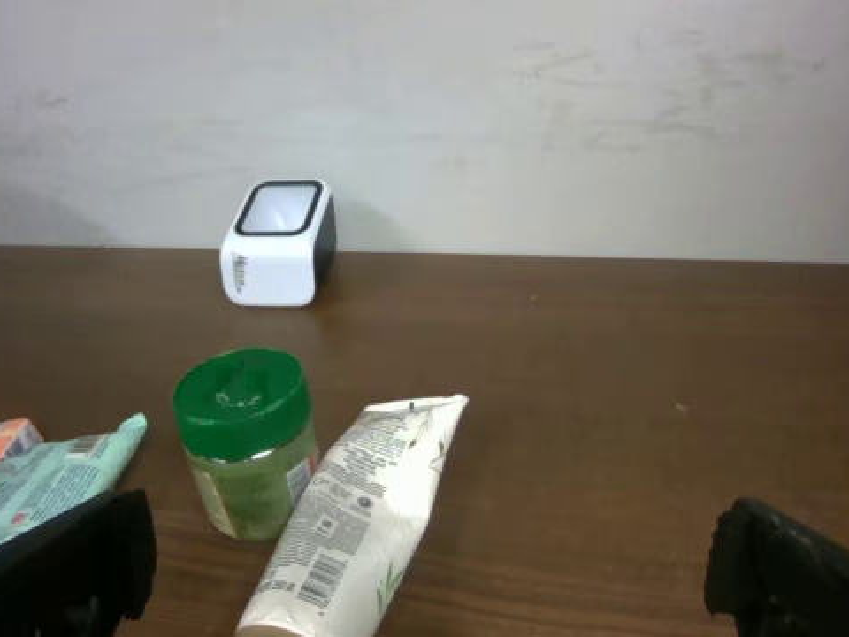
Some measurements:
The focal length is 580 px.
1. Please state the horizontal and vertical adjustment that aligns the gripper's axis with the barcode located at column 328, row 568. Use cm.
4.0 cm to the left, then 12.4 cm down.
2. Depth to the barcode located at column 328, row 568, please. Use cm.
23.9 cm.
